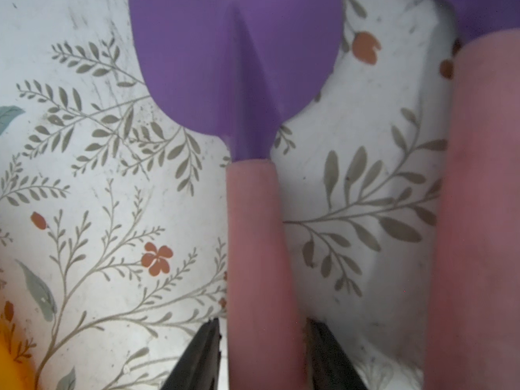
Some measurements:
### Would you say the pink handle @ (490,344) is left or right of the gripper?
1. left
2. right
2

